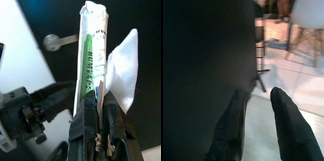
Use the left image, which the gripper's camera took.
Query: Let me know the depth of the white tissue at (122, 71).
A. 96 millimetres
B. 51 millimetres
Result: A.
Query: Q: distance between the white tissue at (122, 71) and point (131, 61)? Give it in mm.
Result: 9 millimetres
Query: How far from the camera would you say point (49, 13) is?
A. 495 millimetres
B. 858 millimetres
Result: A.
